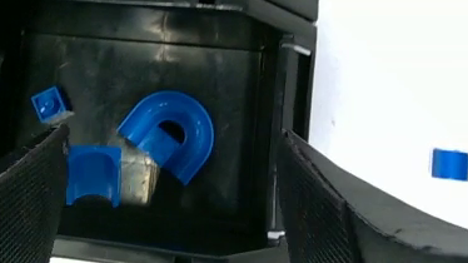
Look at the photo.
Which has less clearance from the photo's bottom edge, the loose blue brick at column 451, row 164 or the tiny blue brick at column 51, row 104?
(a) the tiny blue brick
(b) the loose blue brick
b
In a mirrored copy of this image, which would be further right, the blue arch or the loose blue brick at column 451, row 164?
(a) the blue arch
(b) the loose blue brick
a
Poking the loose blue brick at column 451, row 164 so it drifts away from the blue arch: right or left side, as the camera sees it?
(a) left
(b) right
a
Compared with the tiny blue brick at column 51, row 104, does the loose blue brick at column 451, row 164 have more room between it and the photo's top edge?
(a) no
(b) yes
b
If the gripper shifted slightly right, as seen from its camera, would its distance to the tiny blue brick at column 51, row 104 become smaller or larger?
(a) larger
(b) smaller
a
